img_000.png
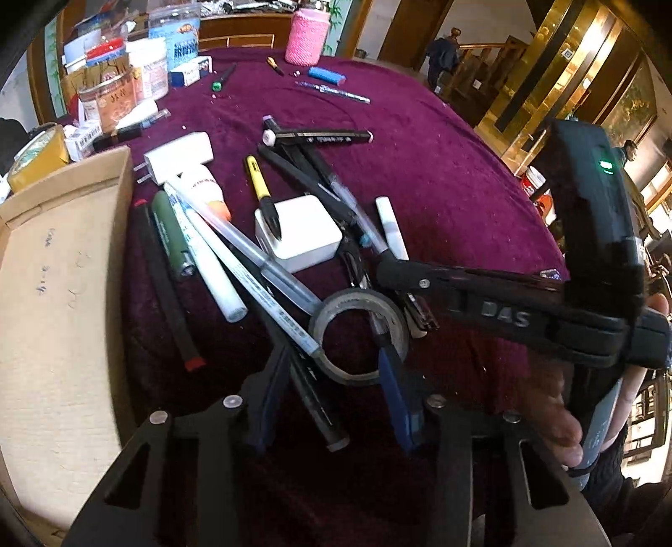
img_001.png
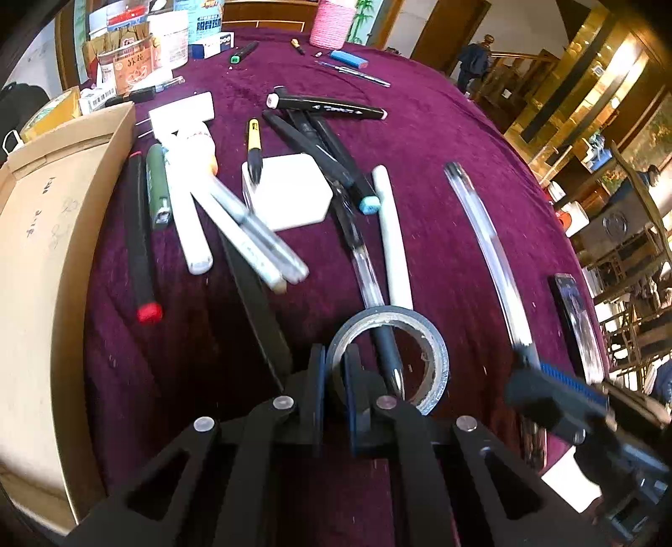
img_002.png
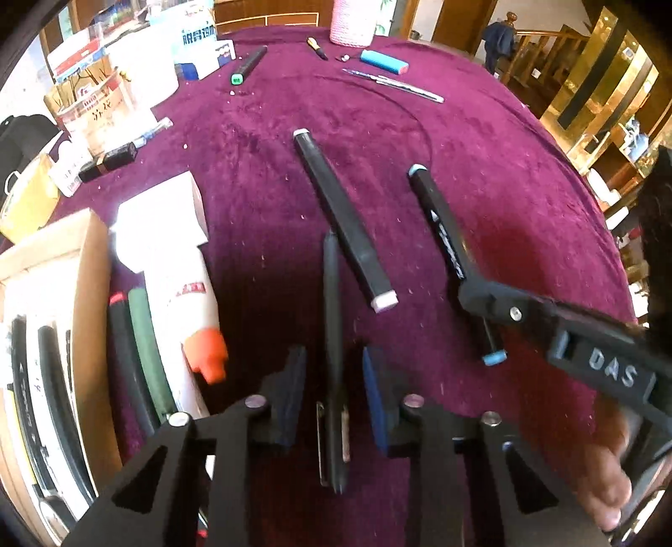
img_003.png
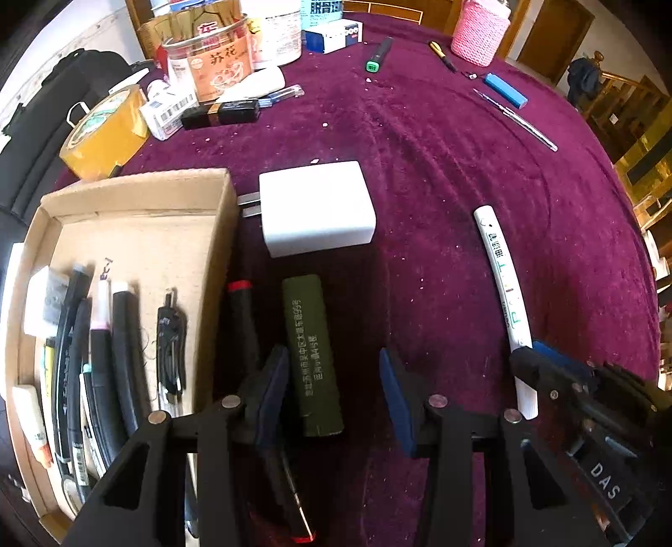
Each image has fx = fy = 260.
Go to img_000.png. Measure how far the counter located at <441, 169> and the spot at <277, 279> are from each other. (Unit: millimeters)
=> 286 mm.
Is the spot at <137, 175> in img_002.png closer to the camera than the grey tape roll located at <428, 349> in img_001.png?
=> No.
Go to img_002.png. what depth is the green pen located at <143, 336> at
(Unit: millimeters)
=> 106 mm.
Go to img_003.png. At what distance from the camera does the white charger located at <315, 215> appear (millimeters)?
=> 125 mm.
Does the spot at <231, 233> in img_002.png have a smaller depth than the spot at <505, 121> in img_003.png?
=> Yes.
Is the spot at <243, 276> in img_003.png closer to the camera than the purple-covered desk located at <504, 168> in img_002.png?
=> Yes.
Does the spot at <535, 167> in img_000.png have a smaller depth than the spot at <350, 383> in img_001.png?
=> No.
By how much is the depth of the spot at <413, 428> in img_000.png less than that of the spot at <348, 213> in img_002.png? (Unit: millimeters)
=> 85 mm.
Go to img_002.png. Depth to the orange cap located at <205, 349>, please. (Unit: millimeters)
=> 104 mm.
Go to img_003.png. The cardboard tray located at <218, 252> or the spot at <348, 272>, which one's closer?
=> The cardboard tray located at <218, 252>.
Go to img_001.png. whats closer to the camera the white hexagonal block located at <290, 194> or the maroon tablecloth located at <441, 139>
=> The white hexagonal block.
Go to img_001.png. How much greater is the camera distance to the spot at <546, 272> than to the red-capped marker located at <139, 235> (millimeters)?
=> 108 mm.
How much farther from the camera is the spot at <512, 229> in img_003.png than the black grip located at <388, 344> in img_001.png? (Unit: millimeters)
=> 27 mm.
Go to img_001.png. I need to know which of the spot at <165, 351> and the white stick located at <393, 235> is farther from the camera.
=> The white stick located at <393, 235>.
